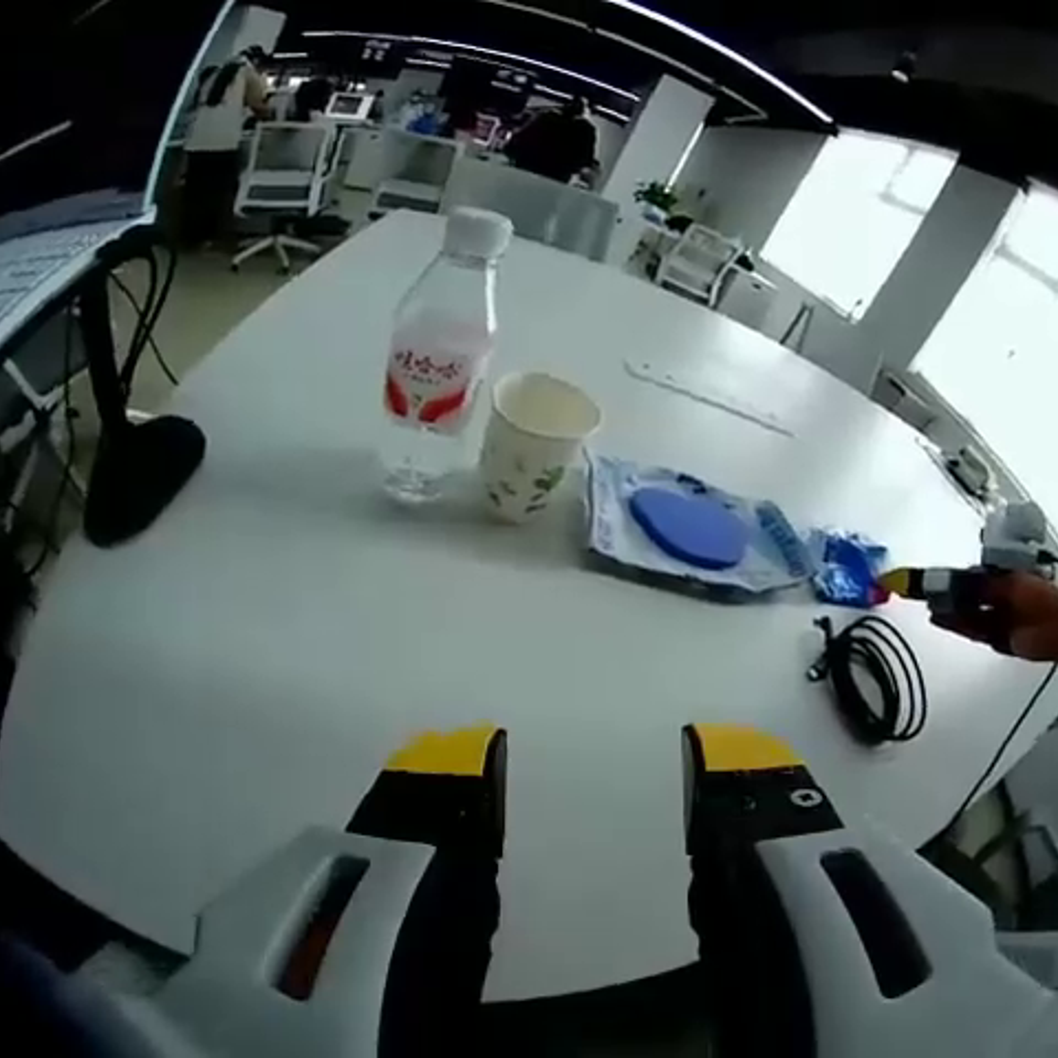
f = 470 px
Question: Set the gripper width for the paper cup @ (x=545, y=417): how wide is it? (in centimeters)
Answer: Probably around 5.2 centimeters.

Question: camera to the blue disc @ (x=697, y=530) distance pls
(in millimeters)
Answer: The blue disc @ (x=697, y=530) sits about 357 millimeters away.

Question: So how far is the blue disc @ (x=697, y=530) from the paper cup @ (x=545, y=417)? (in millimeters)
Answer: Somewhere around 146 millimeters.

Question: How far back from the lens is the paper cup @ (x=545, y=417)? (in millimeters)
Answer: It's 299 millimeters away.

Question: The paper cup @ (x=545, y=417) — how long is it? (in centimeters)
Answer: Around 9.2 centimeters, longest side.

